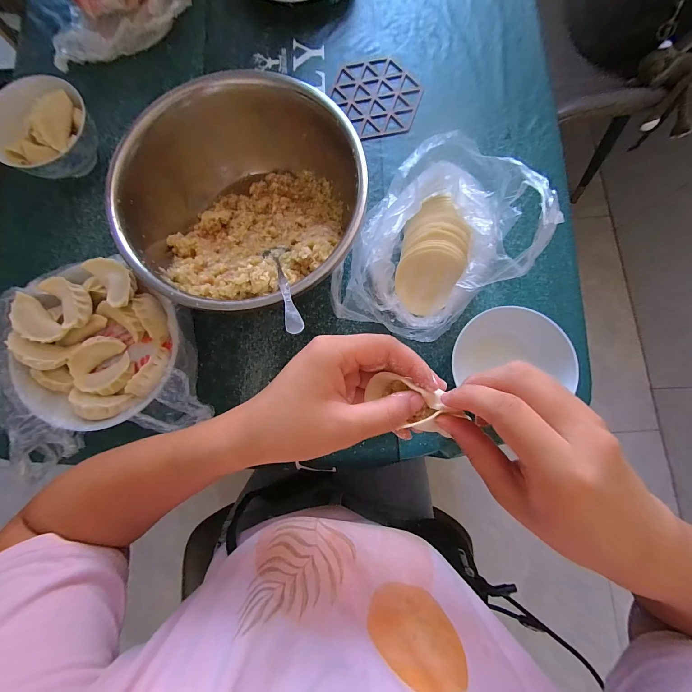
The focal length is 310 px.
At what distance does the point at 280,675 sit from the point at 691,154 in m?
1.443

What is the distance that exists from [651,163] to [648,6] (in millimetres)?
442

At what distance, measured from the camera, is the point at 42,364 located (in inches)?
13.76

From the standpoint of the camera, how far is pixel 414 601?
217 millimetres

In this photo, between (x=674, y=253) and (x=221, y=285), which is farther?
(x=674, y=253)

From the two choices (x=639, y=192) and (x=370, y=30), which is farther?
(x=639, y=192)

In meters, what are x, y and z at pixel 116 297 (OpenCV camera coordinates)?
(-0.263, -0.055, 0.354)

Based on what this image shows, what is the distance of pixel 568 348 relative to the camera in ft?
1.043

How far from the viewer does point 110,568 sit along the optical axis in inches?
8.48

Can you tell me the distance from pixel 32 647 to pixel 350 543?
0.628 ft

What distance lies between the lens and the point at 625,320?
1.124 m

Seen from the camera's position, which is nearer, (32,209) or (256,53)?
(32,209)

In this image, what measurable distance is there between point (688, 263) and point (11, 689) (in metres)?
1.495

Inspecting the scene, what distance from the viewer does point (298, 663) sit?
17.8 cm

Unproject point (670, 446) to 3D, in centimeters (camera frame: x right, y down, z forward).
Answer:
(108.7, 33.8, 103.9)

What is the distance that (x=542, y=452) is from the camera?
14.1cm

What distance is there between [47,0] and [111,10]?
0.142m

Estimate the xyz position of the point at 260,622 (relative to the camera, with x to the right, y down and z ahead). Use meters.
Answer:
(-0.052, 0.167, 0.187)

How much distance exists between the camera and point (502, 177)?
30.4 cm

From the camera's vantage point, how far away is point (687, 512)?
1.019m

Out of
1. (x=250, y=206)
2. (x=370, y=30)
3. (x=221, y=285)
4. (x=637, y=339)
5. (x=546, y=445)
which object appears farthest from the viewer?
(x=637, y=339)

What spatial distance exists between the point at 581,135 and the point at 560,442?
4.734 ft

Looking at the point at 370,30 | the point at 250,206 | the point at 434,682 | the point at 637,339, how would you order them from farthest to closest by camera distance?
the point at 637,339, the point at 370,30, the point at 250,206, the point at 434,682
